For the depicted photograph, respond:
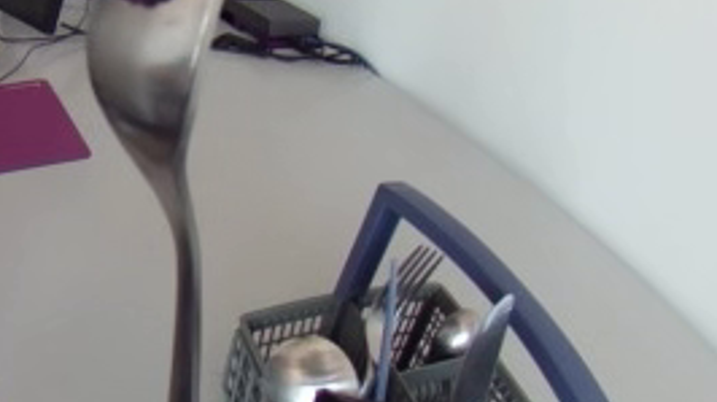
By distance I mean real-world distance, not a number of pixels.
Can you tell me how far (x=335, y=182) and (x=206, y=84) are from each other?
0.978 feet

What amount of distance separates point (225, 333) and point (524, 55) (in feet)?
1.973

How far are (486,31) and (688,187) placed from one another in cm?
37.6

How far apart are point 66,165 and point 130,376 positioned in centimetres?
31.7

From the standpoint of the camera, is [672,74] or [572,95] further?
[572,95]

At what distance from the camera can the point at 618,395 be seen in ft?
1.805

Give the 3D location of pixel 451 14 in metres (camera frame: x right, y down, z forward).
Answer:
(0.160, -0.290, 0.942)

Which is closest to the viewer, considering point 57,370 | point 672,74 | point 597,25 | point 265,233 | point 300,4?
point 57,370

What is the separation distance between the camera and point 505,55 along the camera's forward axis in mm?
880

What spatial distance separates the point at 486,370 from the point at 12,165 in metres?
0.575

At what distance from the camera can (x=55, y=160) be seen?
2.075 ft

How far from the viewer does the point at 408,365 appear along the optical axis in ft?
1.236

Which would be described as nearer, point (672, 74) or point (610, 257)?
point (672, 74)

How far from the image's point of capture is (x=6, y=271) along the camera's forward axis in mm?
473

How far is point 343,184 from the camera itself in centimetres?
73.7

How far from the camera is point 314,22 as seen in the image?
113.1 cm

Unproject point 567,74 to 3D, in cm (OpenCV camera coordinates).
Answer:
(29.7, -17.2, 80.4)

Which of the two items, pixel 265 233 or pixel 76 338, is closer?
pixel 76 338

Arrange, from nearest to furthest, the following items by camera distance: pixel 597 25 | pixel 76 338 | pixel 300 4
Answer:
pixel 76 338, pixel 597 25, pixel 300 4

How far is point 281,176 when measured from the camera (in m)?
0.719

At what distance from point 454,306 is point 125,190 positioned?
1.285ft

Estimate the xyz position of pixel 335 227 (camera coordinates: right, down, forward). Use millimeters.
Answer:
(-24, 29, 656)

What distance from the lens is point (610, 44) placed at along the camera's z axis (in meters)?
0.743
